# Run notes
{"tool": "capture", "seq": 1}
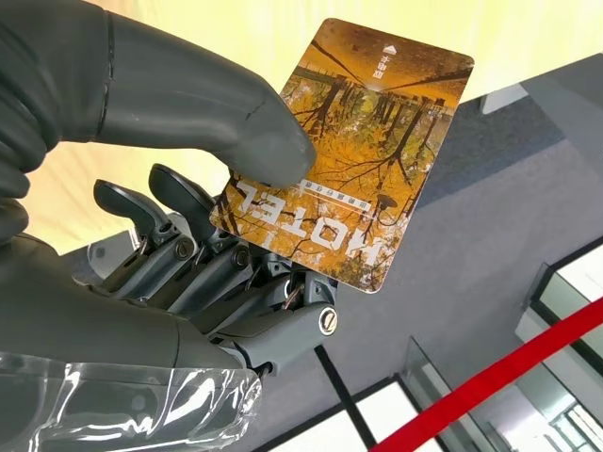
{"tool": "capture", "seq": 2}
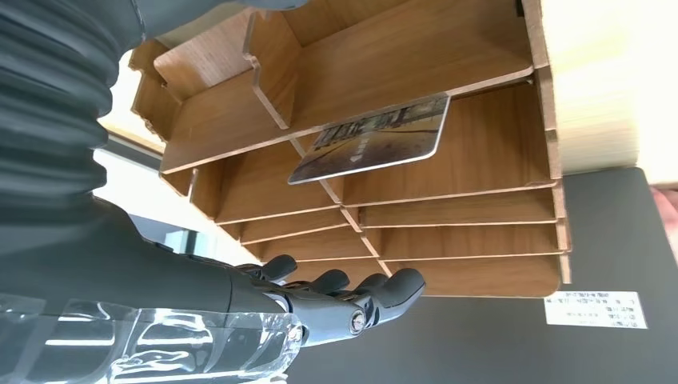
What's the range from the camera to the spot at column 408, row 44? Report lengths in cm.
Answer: about 14.1 cm
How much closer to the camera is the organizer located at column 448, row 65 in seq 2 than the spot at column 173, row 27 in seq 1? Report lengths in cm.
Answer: 8.7 cm
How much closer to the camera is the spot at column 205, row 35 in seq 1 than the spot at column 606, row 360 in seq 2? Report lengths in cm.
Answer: 4.8 cm
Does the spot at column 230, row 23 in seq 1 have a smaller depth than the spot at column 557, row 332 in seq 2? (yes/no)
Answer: yes
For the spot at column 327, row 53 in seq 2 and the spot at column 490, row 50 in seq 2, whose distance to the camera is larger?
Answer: the spot at column 327, row 53 in seq 2
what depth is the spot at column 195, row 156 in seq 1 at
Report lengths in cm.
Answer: about 27.1 cm
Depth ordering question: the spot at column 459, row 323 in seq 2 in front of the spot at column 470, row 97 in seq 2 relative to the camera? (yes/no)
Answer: no
